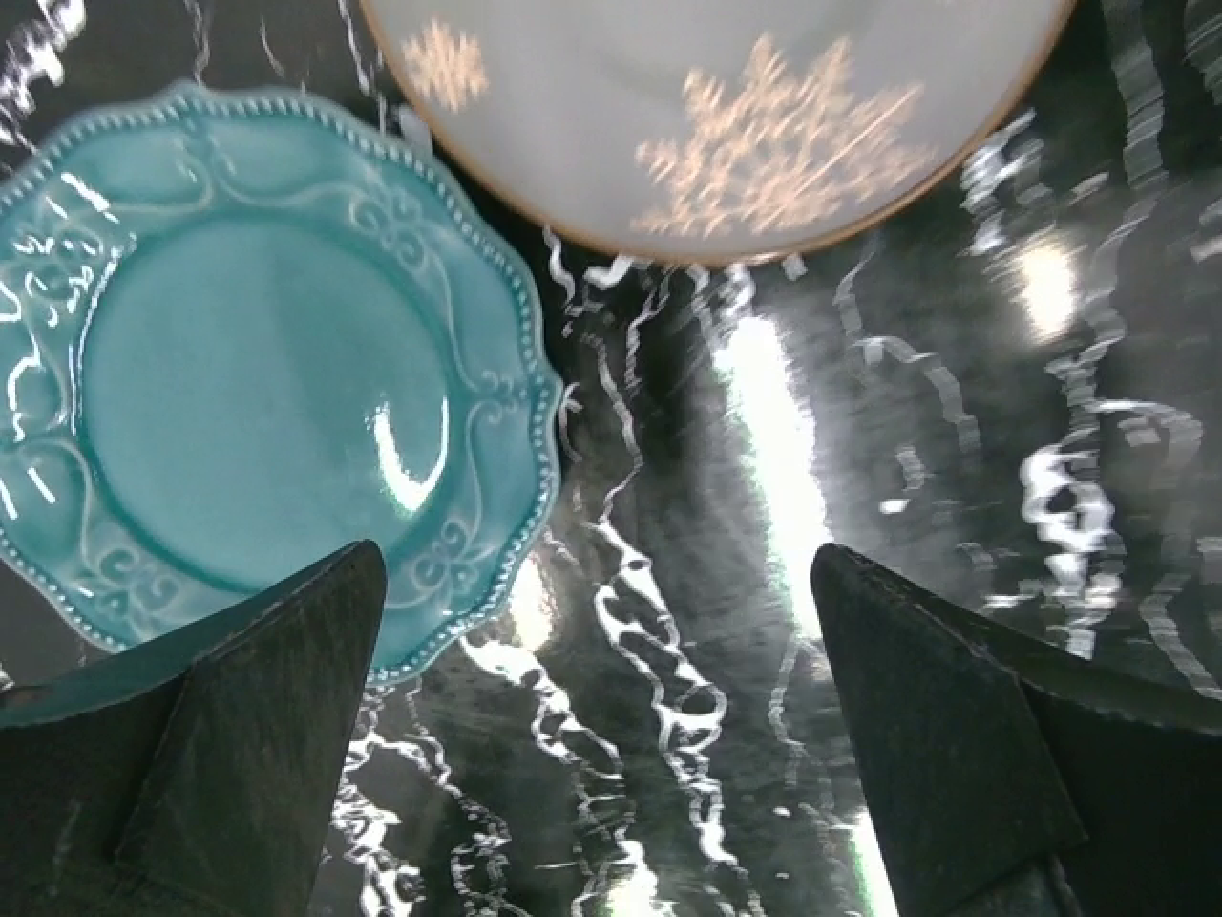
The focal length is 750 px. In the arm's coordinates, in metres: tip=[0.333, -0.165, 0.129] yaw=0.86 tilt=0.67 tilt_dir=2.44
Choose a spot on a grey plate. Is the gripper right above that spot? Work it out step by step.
Grey plate: pixel (707, 132)
Where the gripper would land: (612, 453)
Gap right in the picture ≈ 0.029 m
Gap up in the picture ≈ 0.104 m
Picture right, in the arm's axes = (cos(yaw), sin(yaw)) = (cos(0.86), sin(0.86)) = (0.652, 0.758)
Picture up, in the arm's axes = (-sin(yaw), cos(yaw)) = (-0.758, 0.652)
Move = gap right × picture right + gap up × picture up = 0.029 × (0.652, 0.758) + 0.104 × (-0.758, 0.652) = (-0.060, 0.090) m
Goal = tip + move = (0.333, -0.165) + (-0.060, 0.090) = (0.273, -0.075) m
Distance to move = √((-0.060)² + 0.090²) = 0.108 m
Lined up (within 0.02 m)? 0.108 ≥ 0.02, so no
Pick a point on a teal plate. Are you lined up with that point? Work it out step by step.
Teal plate: pixel (273, 358)
Where the gripper would land: (612, 453)
Gap right in the picture ≈ -0.118 m
Gap up in the picture ≈ 0.033 m
Picture right, in the arm's axes = (cos(yaw), sin(yaw)) = (cos(0.86), sin(0.86)) = (0.652, 0.758)
Picture up, in the arm's axes = (-sin(yaw), cos(yaw)) = (-0.758, 0.652)
Move = gap right × picture right + gap up × picture up = -0.118 × (0.652, 0.758) + 0.033 × (-0.758, 0.652) = (-0.102, -0.068) m
Goal = tip + move = (0.333, -0.165) + (-0.102, -0.068) = (0.231, -0.233) m
Distance to move = √((-0.102)² + (-0.068)²) = 0.123 m
Lined up (within 0.02 m)? 0.123 ≥ 0.02, so no
